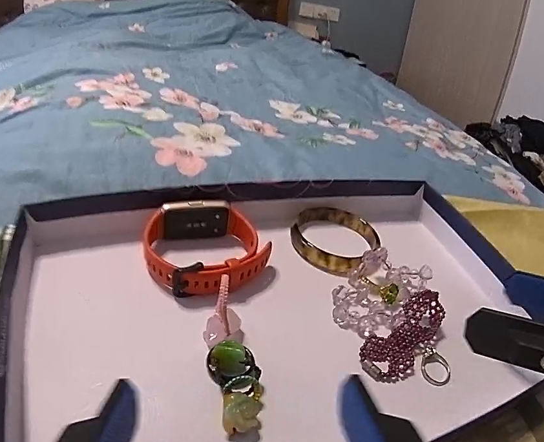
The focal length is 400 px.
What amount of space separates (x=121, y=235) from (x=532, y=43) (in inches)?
81.82

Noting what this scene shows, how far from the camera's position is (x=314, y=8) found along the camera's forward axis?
7.077ft

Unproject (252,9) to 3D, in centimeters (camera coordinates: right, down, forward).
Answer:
(-8.2, -115.1, 193.7)

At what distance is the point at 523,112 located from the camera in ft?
5.341

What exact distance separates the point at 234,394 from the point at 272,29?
186.9 centimetres

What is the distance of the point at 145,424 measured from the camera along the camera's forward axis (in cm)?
14.2

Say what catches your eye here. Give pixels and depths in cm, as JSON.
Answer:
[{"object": "tray", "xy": [80, 318], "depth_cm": 18.1}]

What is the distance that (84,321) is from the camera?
0.591 ft

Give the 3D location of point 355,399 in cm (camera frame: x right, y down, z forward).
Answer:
(2.4, 4.7, 9.9)

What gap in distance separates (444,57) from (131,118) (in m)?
2.182

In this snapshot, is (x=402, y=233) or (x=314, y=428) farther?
(x=402, y=233)

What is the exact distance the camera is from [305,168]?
1.701ft

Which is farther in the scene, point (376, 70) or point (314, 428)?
point (376, 70)

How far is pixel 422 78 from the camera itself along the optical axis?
7.579 ft

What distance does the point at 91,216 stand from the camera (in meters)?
0.226

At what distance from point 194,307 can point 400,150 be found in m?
0.602

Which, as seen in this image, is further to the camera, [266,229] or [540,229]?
[540,229]

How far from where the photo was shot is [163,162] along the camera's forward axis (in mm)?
446
